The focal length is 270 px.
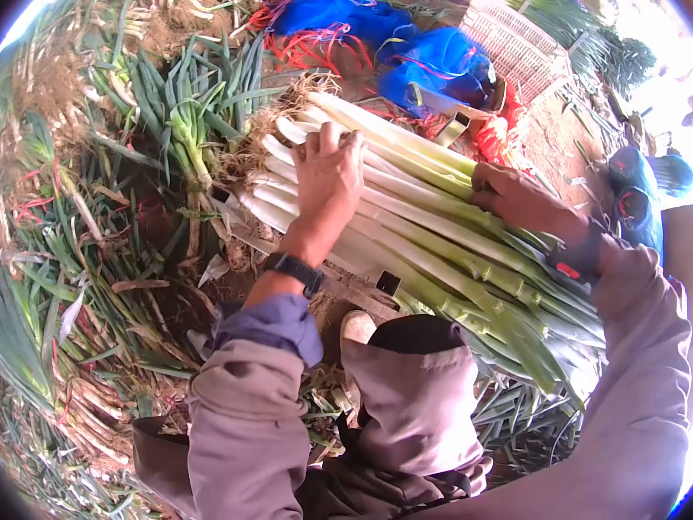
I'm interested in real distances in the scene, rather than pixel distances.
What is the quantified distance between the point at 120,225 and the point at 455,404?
1075mm

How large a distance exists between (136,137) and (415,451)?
123.6 centimetres

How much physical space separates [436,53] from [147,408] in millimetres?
1508

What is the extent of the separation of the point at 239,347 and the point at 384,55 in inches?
44.50

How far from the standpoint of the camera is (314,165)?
324 mm

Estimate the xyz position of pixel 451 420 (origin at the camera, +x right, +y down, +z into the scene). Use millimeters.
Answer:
(126, 193, 261)

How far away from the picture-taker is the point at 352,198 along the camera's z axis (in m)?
0.321

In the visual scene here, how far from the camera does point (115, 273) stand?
23.10 inches

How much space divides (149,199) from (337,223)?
761mm

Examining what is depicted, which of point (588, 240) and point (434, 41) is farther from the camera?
point (434, 41)

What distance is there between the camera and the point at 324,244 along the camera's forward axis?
30.3cm

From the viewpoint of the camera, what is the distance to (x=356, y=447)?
358mm

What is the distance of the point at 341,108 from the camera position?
0.397 meters

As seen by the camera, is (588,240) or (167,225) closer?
(588,240)

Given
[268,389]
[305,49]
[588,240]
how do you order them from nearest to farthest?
1. [268,389]
2. [588,240]
3. [305,49]

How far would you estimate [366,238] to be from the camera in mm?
357

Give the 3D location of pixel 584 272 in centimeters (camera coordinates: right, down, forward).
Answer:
(31.9, 1.7, 24.9)

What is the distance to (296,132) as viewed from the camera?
0.355 m

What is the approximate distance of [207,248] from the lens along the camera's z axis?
709mm

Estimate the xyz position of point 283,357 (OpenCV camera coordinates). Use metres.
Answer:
(-0.060, 0.092, 0.236)

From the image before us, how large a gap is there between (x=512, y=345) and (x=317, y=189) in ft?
1.041

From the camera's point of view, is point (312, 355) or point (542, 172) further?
point (542, 172)

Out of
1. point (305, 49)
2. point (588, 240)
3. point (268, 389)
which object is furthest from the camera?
point (305, 49)
